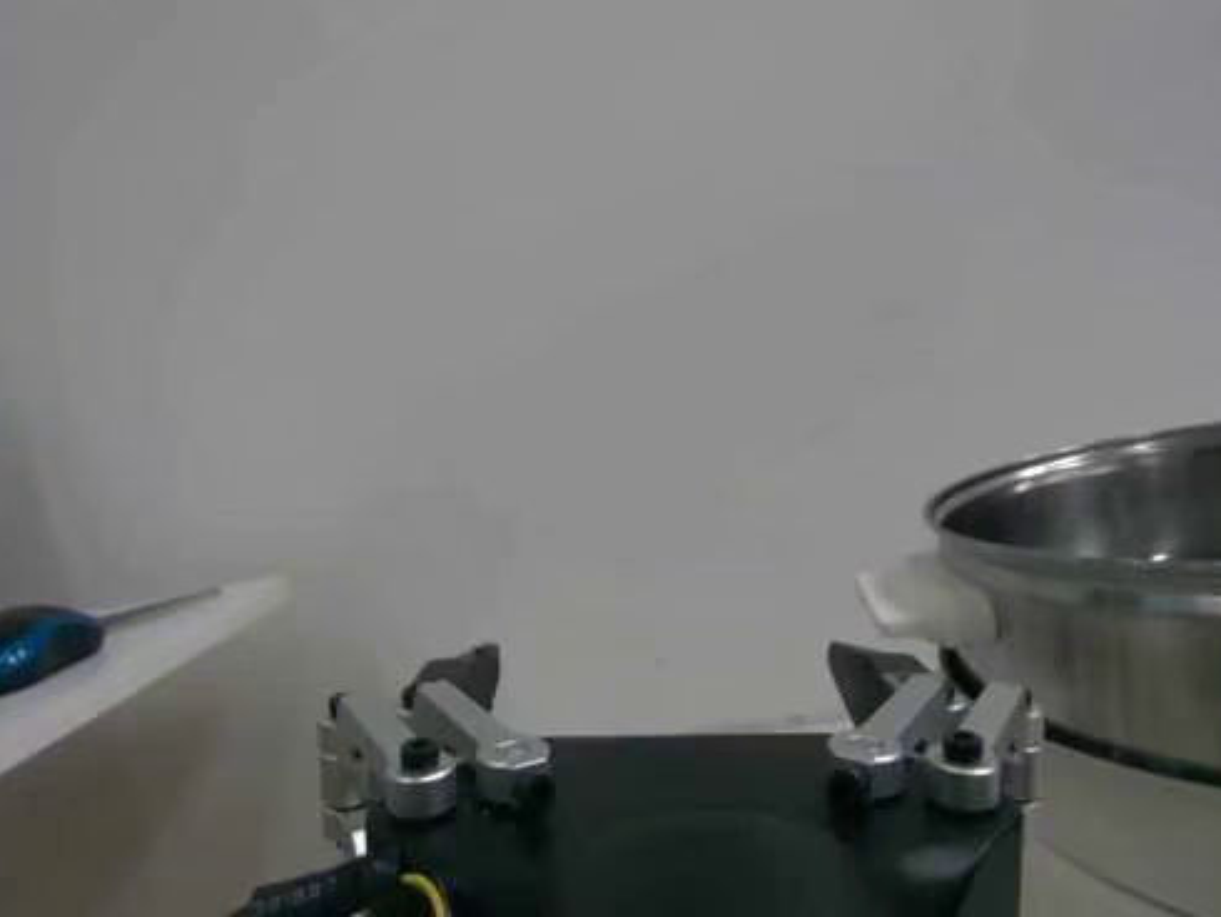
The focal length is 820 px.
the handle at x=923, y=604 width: 6 cm
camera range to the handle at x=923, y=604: 35 cm
